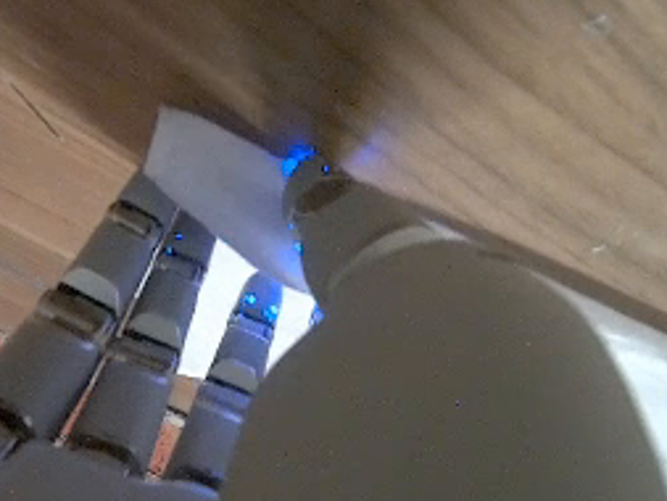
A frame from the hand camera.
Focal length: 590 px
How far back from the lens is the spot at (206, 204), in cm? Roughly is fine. Approximately 14 cm.
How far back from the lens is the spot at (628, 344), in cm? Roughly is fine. Approximately 17 cm.
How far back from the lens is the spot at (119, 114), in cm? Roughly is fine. Approximately 15 cm.
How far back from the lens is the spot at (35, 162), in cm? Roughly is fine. Approximately 19 cm.
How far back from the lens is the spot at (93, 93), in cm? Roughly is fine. Approximately 15 cm.
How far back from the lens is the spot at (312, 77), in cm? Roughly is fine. Approximately 12 cm.
